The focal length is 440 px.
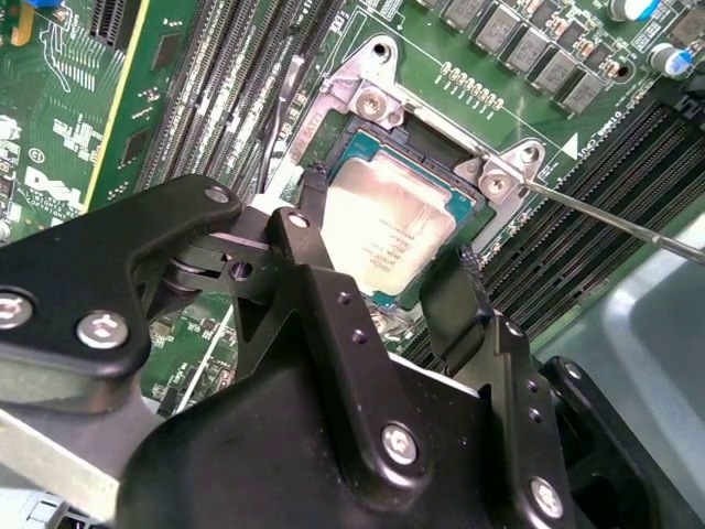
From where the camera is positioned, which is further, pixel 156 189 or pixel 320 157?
pixel 320 157

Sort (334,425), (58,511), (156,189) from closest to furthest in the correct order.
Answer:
(334,425)
(156,189)
(58,511)

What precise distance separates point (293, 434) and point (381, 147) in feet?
0.310

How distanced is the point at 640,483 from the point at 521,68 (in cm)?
10.4

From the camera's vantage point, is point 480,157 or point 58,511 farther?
point 58,511

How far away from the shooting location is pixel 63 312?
61mm

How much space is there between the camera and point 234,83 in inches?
5.05

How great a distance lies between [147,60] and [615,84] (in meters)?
0.127

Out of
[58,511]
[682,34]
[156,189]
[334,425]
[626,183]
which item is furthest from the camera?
[58,511]

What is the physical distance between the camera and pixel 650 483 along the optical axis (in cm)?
8.7

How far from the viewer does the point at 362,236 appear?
14.8cm

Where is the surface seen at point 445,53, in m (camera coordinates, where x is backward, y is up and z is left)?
(-0.123, 0.059, -0.027)

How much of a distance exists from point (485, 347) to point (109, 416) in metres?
0.083

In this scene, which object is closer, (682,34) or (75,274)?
(75,274)

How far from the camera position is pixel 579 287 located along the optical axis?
0.161 meters

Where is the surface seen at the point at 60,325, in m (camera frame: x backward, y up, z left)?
(-0.059, -0.009, 0.040)

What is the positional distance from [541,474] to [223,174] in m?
0.122

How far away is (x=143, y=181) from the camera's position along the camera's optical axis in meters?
0.144

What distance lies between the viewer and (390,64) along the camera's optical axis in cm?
12.4

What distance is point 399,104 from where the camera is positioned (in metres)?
0.127

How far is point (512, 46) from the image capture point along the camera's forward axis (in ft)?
0.385

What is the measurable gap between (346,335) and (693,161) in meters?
0.129

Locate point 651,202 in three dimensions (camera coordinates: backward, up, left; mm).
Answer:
(-141, 20, -98)
